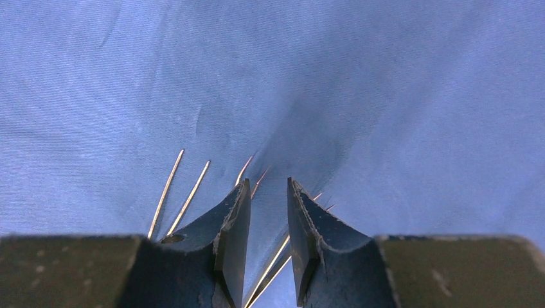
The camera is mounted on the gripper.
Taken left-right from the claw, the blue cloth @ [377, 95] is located 0.060 meters to the right.
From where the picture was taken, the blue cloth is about 0.152 meters away.
